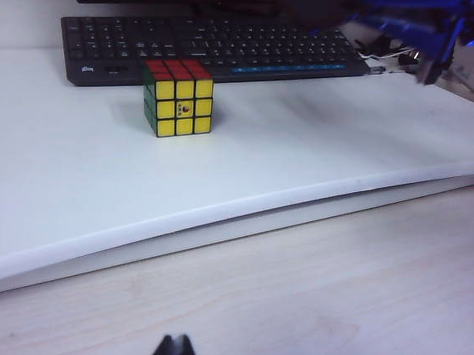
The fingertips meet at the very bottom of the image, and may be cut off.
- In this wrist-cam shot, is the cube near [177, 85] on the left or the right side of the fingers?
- That's left.
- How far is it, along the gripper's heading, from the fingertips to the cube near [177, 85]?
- Around 28.9cm forward.
